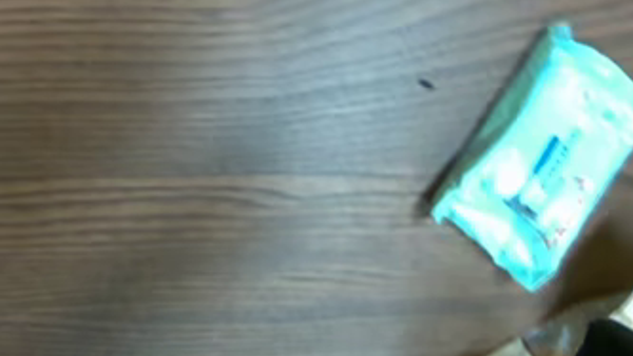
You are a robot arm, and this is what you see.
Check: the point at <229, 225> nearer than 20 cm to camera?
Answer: No.
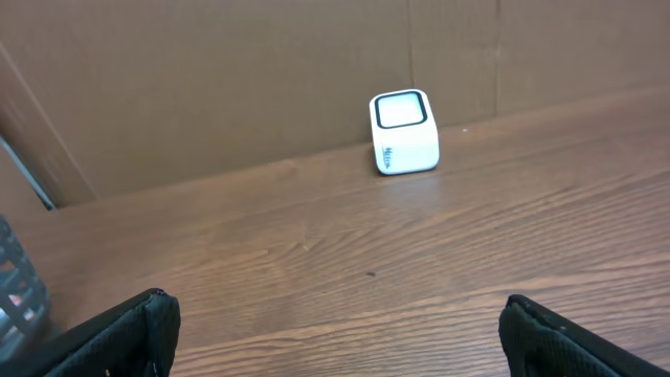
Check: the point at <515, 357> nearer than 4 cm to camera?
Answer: No.
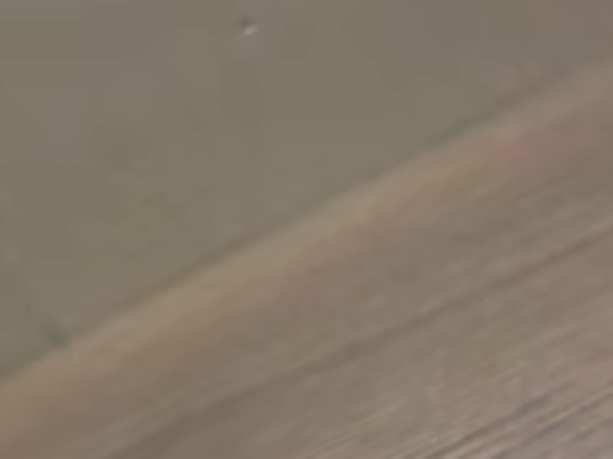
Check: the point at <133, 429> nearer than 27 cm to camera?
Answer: No.
